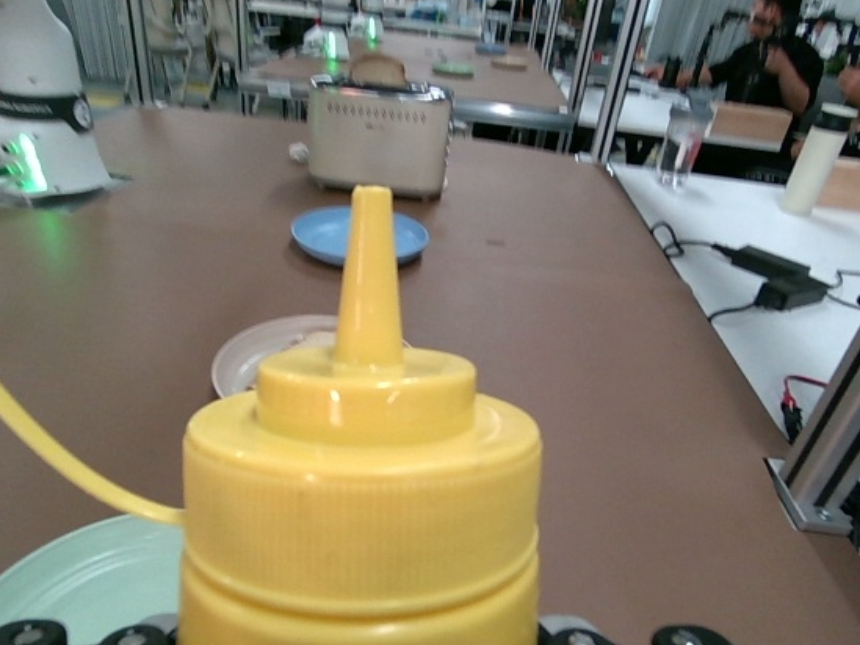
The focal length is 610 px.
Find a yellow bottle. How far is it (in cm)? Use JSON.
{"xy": [357, 562], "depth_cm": 8.0}
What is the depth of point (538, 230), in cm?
103.3
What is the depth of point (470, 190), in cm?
119.6
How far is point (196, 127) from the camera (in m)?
1.39
